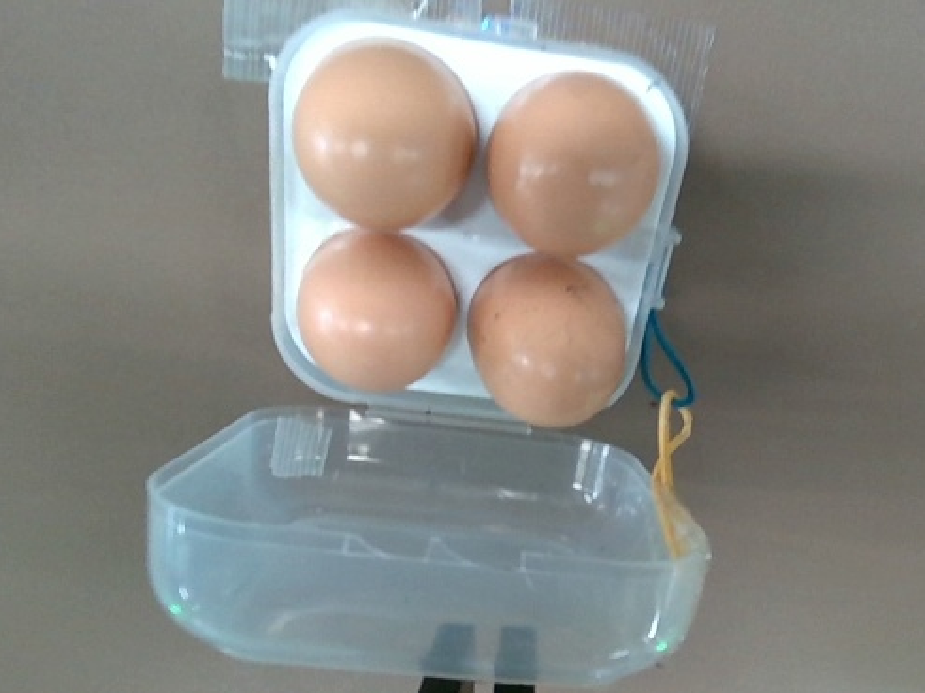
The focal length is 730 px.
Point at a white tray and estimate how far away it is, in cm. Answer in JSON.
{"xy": [475, 225], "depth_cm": 19.2}
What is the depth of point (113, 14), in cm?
19.1
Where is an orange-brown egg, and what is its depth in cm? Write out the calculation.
Position in the image: (385, 134)
Edge pixels: (310, 75), (457, 192)
Size in pixels = √((457 - 310)² + (192 - 75)²) = 188 px
Real size ≈ 4.2 cm
Depth = focal length · real size / size in pixels = 730 · 4.2 / 188 = 16.3 cm
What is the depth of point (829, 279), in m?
0.237
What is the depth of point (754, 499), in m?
0.279
